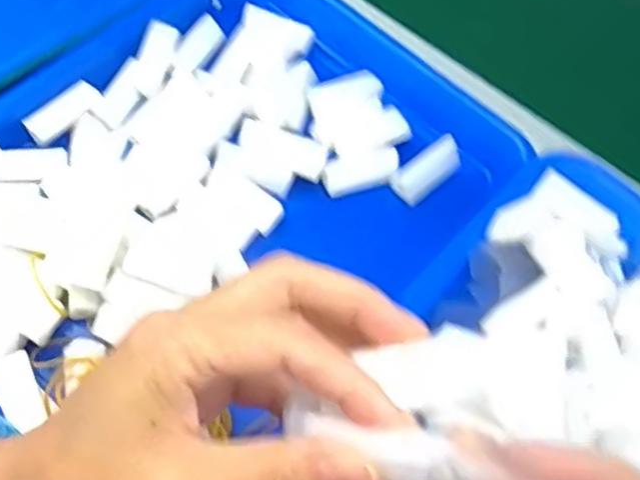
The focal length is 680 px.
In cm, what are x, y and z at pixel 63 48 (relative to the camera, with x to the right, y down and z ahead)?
(-15.3, -11.4, 39.0)

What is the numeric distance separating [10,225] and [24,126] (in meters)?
0.069

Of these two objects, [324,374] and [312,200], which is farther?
[312,200]

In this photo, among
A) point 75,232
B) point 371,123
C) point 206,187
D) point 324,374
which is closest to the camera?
point 324,374

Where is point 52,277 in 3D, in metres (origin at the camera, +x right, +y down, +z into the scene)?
(-0.135, 0.019, 0.327)

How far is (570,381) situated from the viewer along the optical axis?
346 mm

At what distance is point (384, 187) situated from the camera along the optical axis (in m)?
0.411

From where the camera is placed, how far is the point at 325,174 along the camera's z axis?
400 millimetres

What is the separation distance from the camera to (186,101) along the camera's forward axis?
0.407 meters

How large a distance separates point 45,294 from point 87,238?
3.8cm

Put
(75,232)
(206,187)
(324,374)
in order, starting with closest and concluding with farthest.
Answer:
(324,374), (75,232), (206,187)

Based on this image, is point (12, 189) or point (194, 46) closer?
point (12, 189)

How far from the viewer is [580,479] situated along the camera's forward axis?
0.602ft

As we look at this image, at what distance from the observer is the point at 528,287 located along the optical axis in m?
0.362

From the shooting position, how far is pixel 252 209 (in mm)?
383

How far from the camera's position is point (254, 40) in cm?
43.6

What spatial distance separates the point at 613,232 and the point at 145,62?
284mm

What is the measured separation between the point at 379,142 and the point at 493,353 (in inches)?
5.69

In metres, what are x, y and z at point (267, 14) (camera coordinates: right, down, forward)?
(-0.035, -0.147, 0.445)

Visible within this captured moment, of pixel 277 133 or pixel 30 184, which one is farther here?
pixel 277 133

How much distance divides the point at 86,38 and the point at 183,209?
0.128 m

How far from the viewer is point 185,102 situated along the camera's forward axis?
406 millimetres

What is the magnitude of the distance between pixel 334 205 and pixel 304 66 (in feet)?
0.316
